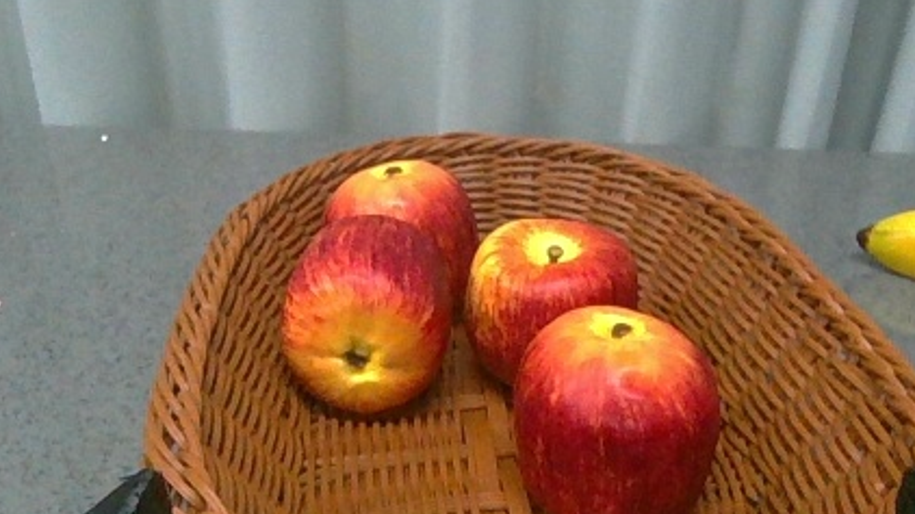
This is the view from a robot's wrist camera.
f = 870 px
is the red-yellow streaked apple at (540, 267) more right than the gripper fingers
Yes
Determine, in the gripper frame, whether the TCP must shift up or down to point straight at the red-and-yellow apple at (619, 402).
For pointing at the red-and-yellow apple at (619, 402), the required vertical shift in the end effector's frame is down.
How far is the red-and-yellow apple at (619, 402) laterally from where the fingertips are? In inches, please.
1.7 in right to line up with the red-and-yellow apple at (619, 402).
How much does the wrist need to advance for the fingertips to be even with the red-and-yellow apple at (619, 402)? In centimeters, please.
Around 13.1 cm forward.
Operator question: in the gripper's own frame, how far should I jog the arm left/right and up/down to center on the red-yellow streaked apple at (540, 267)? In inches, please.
The sideways and vertical offset from the gripper's axis to the red-yellow streaked apple at (540, 267) is 1.2 in right and 3.3 in down.
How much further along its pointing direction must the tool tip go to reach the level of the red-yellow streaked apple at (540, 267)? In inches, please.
Close to 8.5 in.
